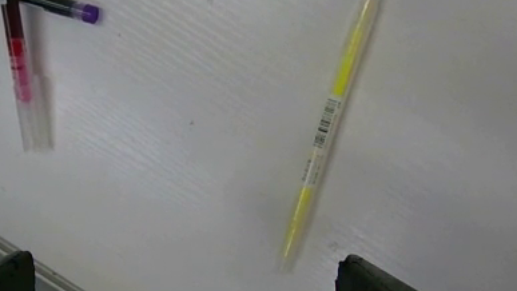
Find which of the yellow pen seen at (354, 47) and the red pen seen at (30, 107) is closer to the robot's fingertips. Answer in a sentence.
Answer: The answer is the yellow pen.
